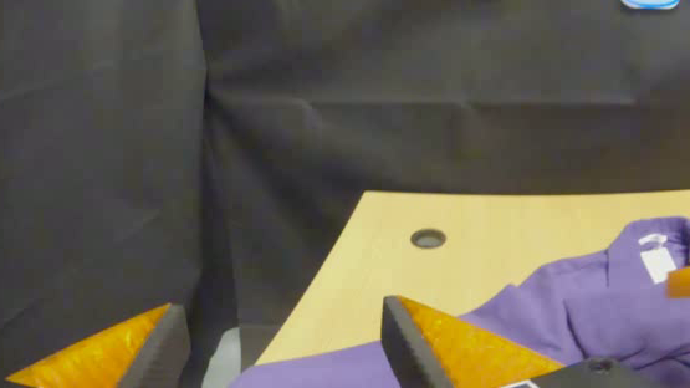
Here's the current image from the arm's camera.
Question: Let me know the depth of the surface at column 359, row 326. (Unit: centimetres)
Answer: 55.4 cm

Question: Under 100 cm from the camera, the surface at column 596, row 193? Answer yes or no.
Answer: Yes

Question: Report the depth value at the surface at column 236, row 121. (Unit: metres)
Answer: 1.033 m

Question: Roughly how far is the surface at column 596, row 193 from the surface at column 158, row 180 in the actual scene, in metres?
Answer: 1.045 m

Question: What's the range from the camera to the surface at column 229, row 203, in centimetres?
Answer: 118.3 cm

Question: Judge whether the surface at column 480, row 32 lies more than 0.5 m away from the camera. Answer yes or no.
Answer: Yes

